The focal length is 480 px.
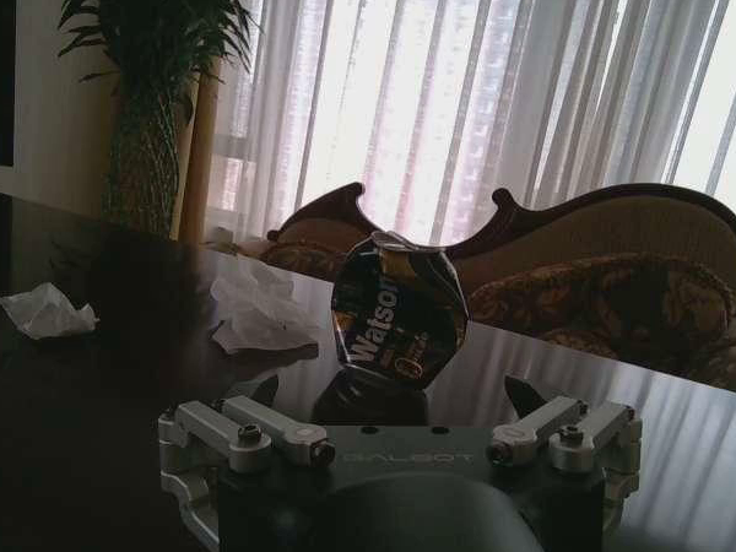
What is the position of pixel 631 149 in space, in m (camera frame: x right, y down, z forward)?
(1.143, -0.552, 2.062)

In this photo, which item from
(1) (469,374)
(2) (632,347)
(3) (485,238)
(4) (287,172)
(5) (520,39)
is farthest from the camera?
(4) (287,172)

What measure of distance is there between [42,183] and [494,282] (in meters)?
2.360

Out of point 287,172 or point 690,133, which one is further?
point 287,172

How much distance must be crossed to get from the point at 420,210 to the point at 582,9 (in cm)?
112.0

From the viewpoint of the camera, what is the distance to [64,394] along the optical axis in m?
0.253

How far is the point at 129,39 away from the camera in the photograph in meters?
1.897

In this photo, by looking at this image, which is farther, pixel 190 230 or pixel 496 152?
pixel 190 230

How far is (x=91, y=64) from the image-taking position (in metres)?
2.539

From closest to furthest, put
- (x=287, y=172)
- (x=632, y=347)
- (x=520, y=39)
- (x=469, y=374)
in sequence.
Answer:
1. (x=469, y=374)
2. (x=632, y=347)
3. (x=520, y=39)
4. (x=287, y=172)

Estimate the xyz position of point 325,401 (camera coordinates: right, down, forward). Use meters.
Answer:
(-0.026, 0.079, 0.301)

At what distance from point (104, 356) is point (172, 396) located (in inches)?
2.62

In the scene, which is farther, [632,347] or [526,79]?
[526,79]

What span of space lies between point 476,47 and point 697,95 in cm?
94.4

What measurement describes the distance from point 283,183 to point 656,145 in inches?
70.74

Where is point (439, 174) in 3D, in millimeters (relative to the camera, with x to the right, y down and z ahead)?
(351, -494, 2338)

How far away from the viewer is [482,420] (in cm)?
31.5

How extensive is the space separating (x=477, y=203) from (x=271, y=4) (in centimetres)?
151.9

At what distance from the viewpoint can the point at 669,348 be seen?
4.180 ft

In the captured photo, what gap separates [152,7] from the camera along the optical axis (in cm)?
184.4

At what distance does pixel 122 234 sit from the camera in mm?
639

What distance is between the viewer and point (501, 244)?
1713 mm

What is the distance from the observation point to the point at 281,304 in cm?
38.5
